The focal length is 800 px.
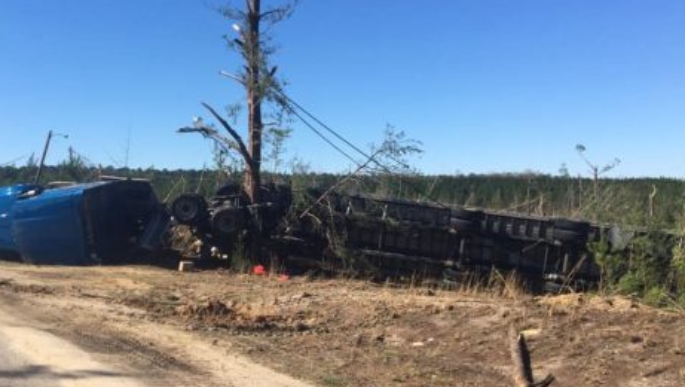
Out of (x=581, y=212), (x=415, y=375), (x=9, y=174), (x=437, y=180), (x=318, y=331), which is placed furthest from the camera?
(x=9, y=174)

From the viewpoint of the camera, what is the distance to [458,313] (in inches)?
413

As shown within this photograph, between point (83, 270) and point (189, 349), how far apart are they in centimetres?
893

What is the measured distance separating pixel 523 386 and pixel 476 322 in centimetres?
269

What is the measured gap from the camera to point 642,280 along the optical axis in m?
12.4

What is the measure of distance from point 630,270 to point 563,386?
5779 mm

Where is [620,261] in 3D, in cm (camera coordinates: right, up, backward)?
(453, -110, -1321)

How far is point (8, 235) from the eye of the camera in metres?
19.1

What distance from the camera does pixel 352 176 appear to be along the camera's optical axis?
18974 mm

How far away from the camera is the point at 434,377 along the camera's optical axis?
8372mm

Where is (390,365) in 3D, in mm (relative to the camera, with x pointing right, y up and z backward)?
(526, -1906, -8909)

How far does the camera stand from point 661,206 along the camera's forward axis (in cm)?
1406

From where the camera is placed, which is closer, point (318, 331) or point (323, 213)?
point (318, 331)

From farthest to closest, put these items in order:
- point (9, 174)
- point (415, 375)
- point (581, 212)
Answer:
1. point (9, 174)
2. point (581, 212)
3. point (415, 375)

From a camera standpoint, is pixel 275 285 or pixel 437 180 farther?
pixel 437 180

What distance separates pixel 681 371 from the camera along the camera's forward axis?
7.20 metres

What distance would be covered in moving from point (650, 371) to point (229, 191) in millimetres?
12989

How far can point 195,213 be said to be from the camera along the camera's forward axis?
18.2m

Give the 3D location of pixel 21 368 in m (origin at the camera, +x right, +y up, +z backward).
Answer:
(-3.05, -1.66, -7.48)

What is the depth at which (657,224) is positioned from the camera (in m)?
13.3

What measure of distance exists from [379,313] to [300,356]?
215 cm

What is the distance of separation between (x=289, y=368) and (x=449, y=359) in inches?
74.4

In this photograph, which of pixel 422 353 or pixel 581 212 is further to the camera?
pixel 581 212
